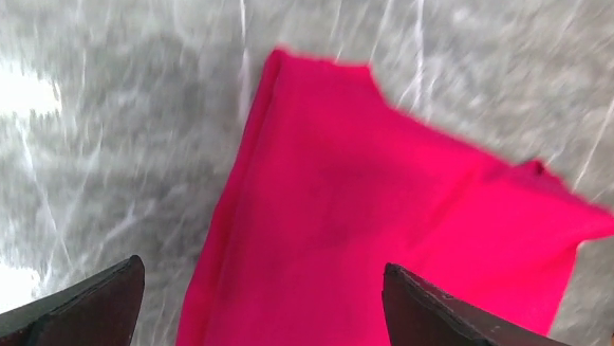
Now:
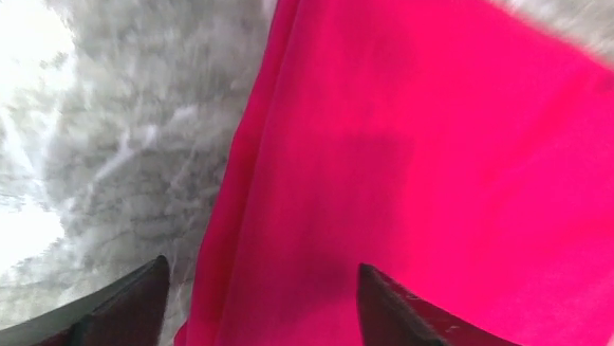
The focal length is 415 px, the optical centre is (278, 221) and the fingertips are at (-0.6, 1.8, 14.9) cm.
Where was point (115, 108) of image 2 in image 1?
[125, 186]
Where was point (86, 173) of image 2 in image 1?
[98, 234]
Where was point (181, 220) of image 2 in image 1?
[170, 272]
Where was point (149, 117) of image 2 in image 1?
[150, 193]
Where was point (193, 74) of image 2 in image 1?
[186, 162]
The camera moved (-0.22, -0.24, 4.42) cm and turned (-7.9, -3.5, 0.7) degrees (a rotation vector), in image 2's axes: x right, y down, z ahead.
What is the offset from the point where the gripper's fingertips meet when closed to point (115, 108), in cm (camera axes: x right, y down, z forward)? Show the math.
In image 1: (125, 186)
Lens distortion: small
Without the rotation = (125, 186) rotated by (7.9, 3.5, -0.7) degrees = (150, 130)
Disparity in x = 150 - 115 = 35 px
Pixels from centre = 150 - 278 = -128 px
Depth = (focal length * move right - pixels from centre * move ahead) / disparity = (415 * (-0.22) - (-128) * 4.42) / 35 = (-91.3 - (-565.76)) / 35 = 474.46 / 35 = 13.6 cm
Right of the camera = (x - centre x) * depth / focal length = (115 - 278) * 13.6 / 415 = -5.3 cm
Down from the camera = (y - centre y) * depth / focal length = (108 - 221) * 13.6 / 415 = -3.7 cm
Offset = (right, down, depth) - fingertips = (-5.3, -3.7, 13.6) - (-0.6, 1.8, 14.9) = (-4.7, -5.5, -1.3) cm
Between the fingers? no
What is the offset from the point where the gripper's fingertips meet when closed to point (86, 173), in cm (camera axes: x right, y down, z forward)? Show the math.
In image 1: (98, 234)
Lens distortion: small
Without the rotation = (98, 234) rotated by (7.9, 3.5, -0.7) degrees = (126, 179)
Disparity in x = 126 - 86 = 40 px
Pixels from centre = 126 - 278 = -152 px
Depth = (focal length * move right - pixels from centre * move ahead) / disparity = (415 * (-0.22) - (-152) * 4.42) / 40 = (-91.3 - (-671.84)) / 40 = 580.54 / 40 = 14.5 cm
Right of the camera = (x - centre x) * depth / focal length = (86 - 278) * 14.5 / 415 = -6.7 cm
Down from the camera = (y - centre y) * depth / focal length = (173 - 221) * 14.5 / 415 = -1.7 cm
Offset = (right, down, depth) - fingertips = (-6.7, -1.7, 14.5) - (-0.6, 1.8, 14.9) = (-6.1, -3.5, -0.4) cm
Between the fingers? no
